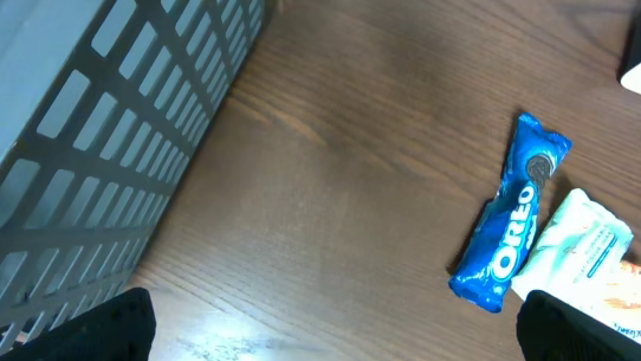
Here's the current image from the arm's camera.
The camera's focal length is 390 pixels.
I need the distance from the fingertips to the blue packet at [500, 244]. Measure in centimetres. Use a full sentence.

The blue packet sits 29.0 centimetres from the gripper's fingertips.

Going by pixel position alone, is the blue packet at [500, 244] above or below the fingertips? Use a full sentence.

In the picture, the blue packet at [500, 244] is above the fingertips.

